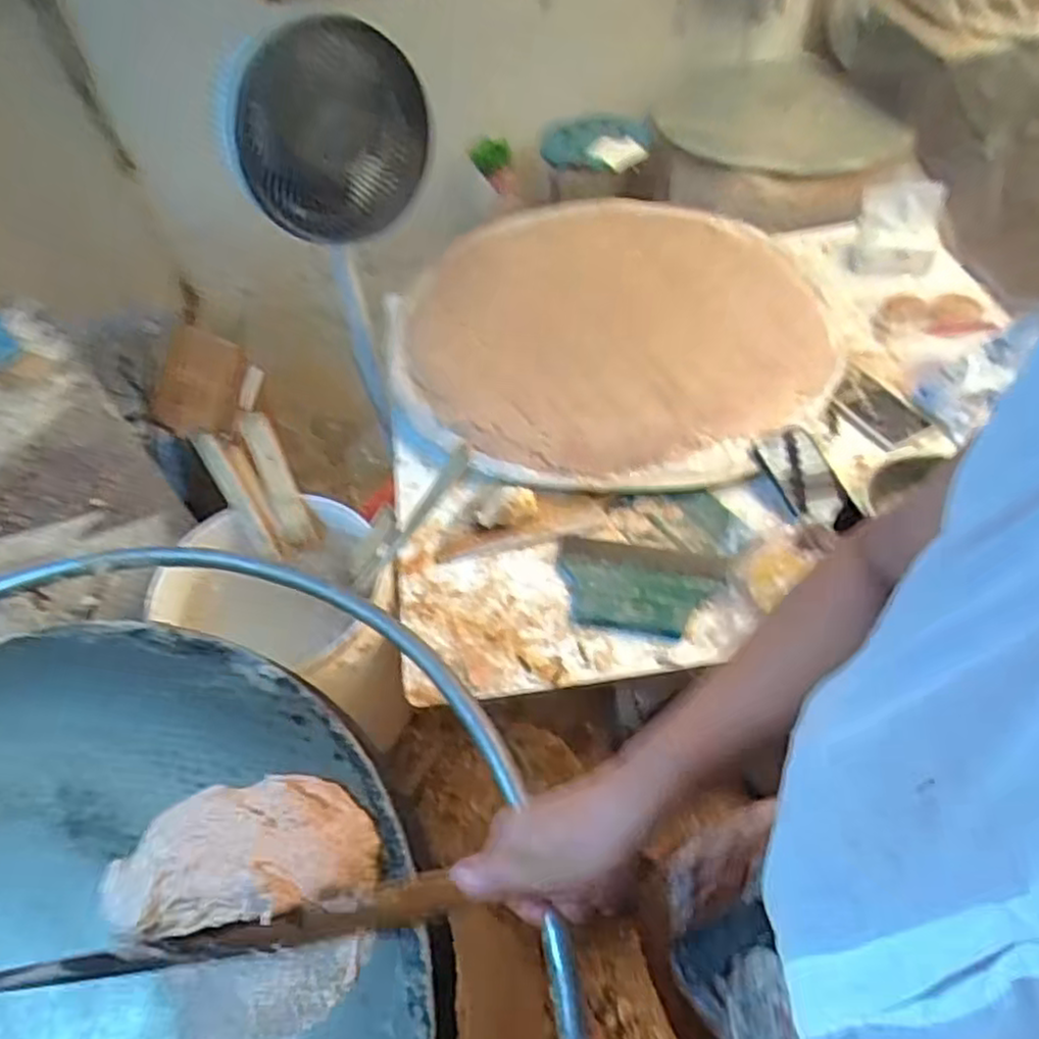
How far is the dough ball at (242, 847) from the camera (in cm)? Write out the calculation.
Edge pixels: (101, 882), (377, 831)
Actual size ≈ 18.5 cm
Size in pixels = √((377 − 101)² + (882 − 831)²) = 281 px
Focal length ≈ 740 px
Distance = focal length × actual size ÷ size in pixels = 740 × 18.5 ÷ 281 = 48.7 cm
